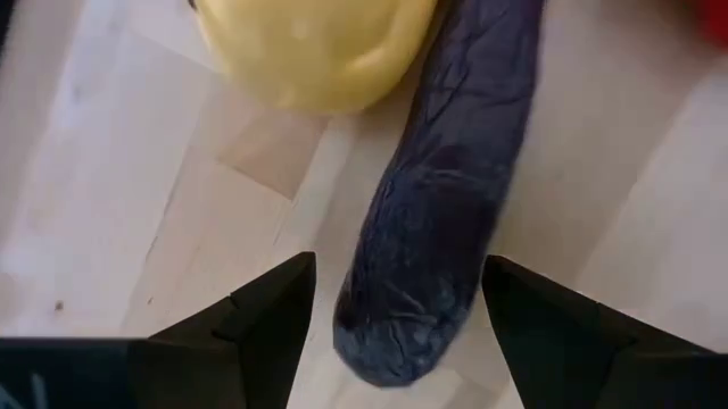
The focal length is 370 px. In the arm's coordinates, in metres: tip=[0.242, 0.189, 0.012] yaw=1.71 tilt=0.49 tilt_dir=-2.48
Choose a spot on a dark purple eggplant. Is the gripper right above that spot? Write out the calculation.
Dark purple eggplant: at (438, 216)
Where the gripper would land: (401, 272)
Gap right in the picture ≈ 0.012 m
Gap up in the picture ≈ 0.016 m
Picture right, in the arm's axes = (cos(yaw), sin(yaw)) = (cos(1.71), sin(1.71)) = (-0.139, 0.990)
Picture up, in the arm's axes = (-sin(yaw), cos(yaw)) = (-0.990, -0.139)
Move = gap right · picture right + gap up · picture up = 0.012 · (-0.139, 0.990) + 0.016 · (-0.990, -0.139) = (-0.018, 0.010) m
Goal = tip + move = (0.242, 0.189) + (-0.018, 0.010) = (0.224, 0.199) m
Length of the move = √((-0.018)² + 0.010²) = 0.021 m
Lined up (within 0.02 m)? 0.021 ≥ 0.02, so no
